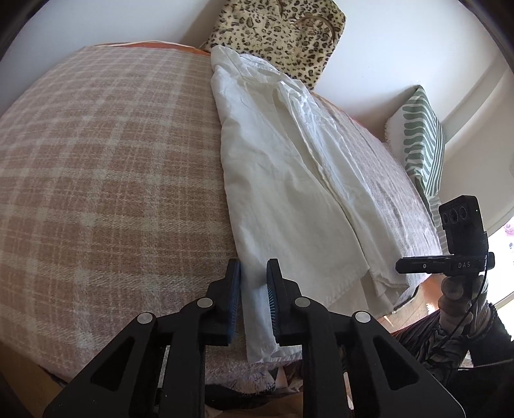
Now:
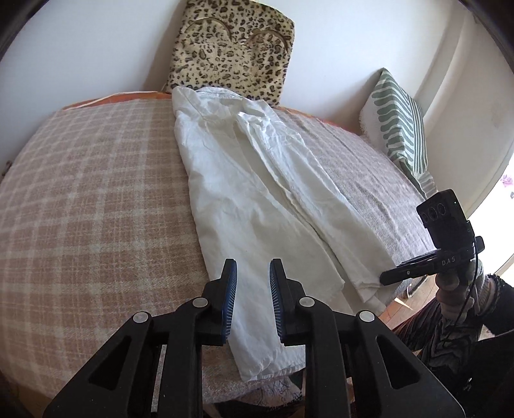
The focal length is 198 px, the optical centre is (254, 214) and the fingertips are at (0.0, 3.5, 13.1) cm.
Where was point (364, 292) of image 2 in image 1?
[379, 285]
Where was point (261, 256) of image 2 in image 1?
[290, 221]
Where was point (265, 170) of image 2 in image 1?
[300, 140]
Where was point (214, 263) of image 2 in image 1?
[242, 213]
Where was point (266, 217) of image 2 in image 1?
[299, 183]
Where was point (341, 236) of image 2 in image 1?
[365, 226]
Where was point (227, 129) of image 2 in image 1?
[266, 94]
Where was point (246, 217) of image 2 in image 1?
[280, 177]
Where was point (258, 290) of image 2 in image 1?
[284, 256]
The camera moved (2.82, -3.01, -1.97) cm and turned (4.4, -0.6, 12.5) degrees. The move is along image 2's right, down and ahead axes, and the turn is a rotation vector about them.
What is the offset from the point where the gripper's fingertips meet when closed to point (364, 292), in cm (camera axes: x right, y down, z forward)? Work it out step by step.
In image 1: (379, 285)
Lens distortion: too large to triangulate
Depth by eye ≈ 19.2 cm
Right of the camera ≈ 12.8 cm
Down from the camera ≈ 9.1 cm
From the fingertips = (right, down, depth) − fingertips = (12.8, 9.1, 19.2) − (0.0, 3.5, 13.1) = (12.8, 5.6, 6.1) cm
Between the fingers? no
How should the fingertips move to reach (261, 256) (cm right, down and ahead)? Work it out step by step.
In image 1: (290, 221)
Lens distortion: small
Corrected for the turn = (290, 221) rotated by (-4.4, 0.6, -12.5) degrees = (295, 228)
Shift in x = 295 − 261 = 34 px
Pixels from centre = 295 − 254 = 41 px
Depth = (focal length × move right − pixels from centre × move ahead) ÷ shift = (198 × 2.82 − 41 × (-1.97)) ÷ 34 = (558.36 − (-80.77)) ÷ 34 = 639.13 ÷ 34 = 18.8 cm
Right of the camera = (x − centre x) × depth ÷ focal length = (261 − 254) × 18.8 ÷ 198 = 0.7 cm
Down from the camera = (y − centre y) × depth ÷ focal length = (256 − 214) × 18.8 ÷ 198 = 4.0 cm
From the fingertips = (right, down, depth) − fingertips = (0.7, 4.0, 18.8) − (0.0, 3.5, 13.1) = (0.7, 0.5, 5.7) cm
Between the fingers? no
